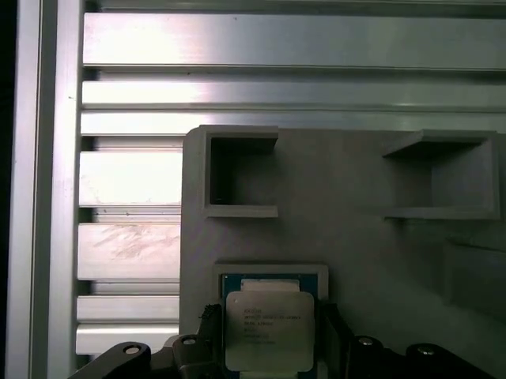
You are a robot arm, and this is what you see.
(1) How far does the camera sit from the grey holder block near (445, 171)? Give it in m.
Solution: 0.157 m, roughly.
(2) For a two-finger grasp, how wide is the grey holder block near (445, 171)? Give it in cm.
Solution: Around 4.7 cm across.
